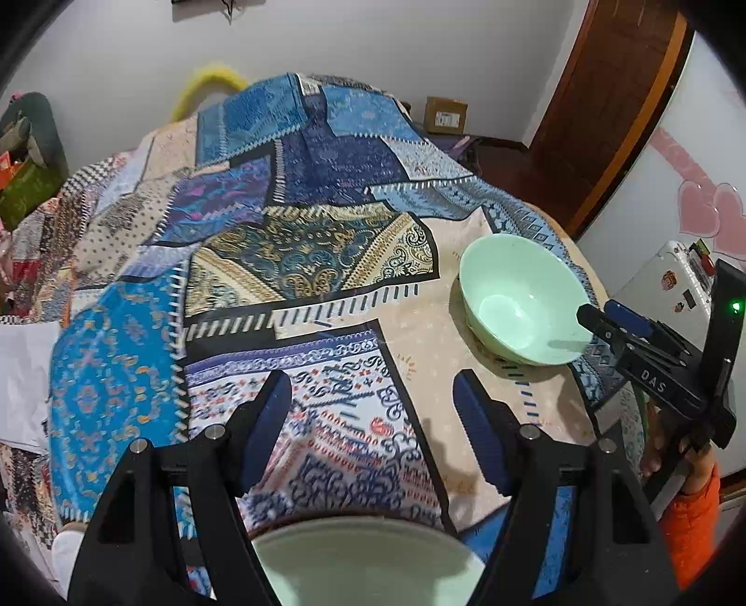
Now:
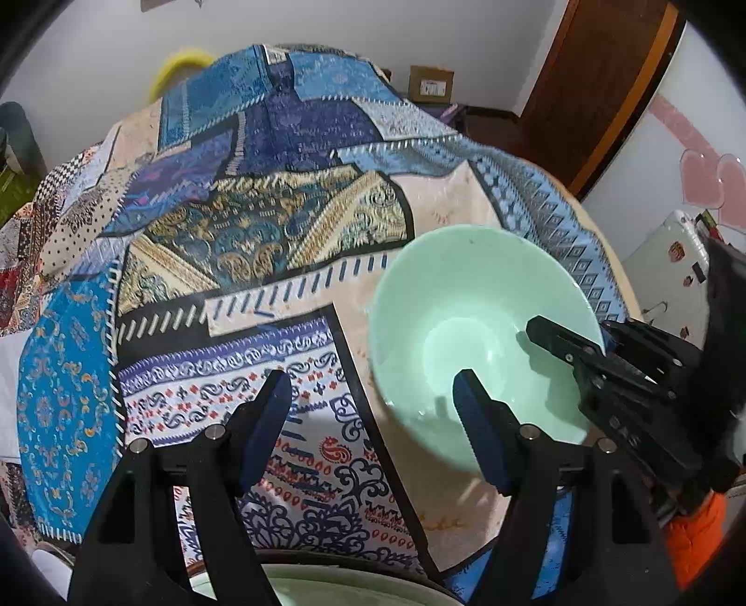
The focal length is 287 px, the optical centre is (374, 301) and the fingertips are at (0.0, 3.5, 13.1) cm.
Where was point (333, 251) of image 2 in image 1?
[377, 279]
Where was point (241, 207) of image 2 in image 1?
[295, 233]
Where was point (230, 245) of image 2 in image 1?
[294, 267]
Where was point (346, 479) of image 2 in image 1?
[390, 448]
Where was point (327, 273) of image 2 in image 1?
[373, 296]
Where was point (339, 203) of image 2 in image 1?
[382, 240]
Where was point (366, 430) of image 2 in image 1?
[405, 411]
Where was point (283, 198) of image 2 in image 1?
[337, 232]
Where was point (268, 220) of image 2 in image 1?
[325, 249]
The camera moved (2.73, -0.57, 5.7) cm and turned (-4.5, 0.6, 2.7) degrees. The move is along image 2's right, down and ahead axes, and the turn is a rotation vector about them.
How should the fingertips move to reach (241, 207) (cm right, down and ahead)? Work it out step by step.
Match in image 1: (295, 233)
Lens distortion: too large to triangulate
Estimated depth ≈ 19.3 cm
Right of the camera ≈ -10.1 cm
Down from the camera ≈ -7.2 cm
From the fingertips = (right, down, depth) - fingertips = (-10.1, -7.2, 19.3) - (0.0, 3.5, 13.1) = (-10.1, -10.7, 6.2) cm
Between the fingers? no
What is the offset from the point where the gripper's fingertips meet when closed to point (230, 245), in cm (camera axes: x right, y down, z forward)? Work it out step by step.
Match in image 1: (294, 267)
Lens distortion: too large to triangulate
Estimated depth ≈ 18.0 cm
Right of the camera ≈ -10.0 cm
Down from the camera ≈ -3.9 cm
From the fingertips = (right, down, depth) - fingertips = (-10.0, -3.9, 18.0) - (0.0, 3.5, 13.1) = (-10.0, -7.4, 4.9) cm
Between the fingers? no
